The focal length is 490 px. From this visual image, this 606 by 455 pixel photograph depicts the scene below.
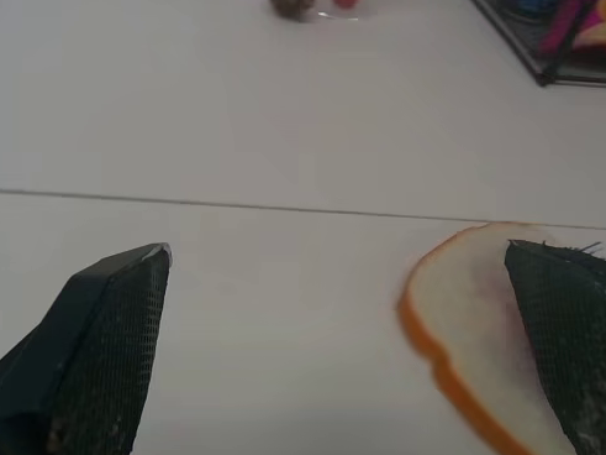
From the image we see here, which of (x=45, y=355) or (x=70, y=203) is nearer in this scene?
(x=45, y=355)

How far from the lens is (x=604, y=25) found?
0.370 m

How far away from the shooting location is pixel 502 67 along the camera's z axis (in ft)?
1.304

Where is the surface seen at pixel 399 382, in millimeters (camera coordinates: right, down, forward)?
(37, 59, 188)

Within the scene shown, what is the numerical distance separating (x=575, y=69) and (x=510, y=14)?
3.49 inches

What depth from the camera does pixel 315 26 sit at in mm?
393

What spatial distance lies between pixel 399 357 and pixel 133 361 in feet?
0.447

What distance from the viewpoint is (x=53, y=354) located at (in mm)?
61

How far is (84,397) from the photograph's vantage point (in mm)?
63

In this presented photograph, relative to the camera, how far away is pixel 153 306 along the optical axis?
9.2 cm

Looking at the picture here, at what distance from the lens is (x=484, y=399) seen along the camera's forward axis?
0.594 ft

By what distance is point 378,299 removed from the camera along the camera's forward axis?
0.214 m

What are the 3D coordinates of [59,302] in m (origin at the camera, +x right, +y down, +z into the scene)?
(-0.035, 0.011, 0.069)

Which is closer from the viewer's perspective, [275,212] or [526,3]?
[275,212]

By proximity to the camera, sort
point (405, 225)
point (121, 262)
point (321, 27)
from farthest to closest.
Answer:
point (321, 27) > point (405, 225) > point (121, 262)

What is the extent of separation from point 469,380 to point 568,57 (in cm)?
34.4

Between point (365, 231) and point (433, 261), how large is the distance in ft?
0.116

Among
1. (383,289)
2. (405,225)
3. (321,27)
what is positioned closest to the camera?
(383,289)

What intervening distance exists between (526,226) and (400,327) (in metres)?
0.100

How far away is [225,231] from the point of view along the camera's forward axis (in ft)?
0.749

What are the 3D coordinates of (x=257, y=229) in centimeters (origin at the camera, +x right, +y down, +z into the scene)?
(-2.2, 0.1, 23.2)
